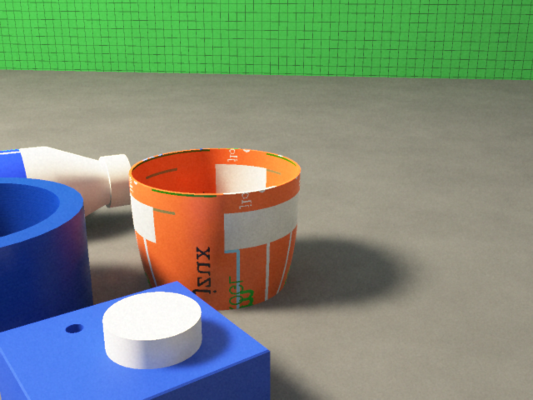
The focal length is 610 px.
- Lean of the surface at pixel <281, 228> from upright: 3°
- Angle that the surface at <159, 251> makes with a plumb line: 5°
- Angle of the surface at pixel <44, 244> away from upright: 0°
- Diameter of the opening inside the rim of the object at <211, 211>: 3 inches
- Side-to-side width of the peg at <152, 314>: 1 inch
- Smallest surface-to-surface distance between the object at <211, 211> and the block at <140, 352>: 1 inch
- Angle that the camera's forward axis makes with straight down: 71°
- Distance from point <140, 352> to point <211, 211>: 3 inches
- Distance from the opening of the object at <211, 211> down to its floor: 2 inches
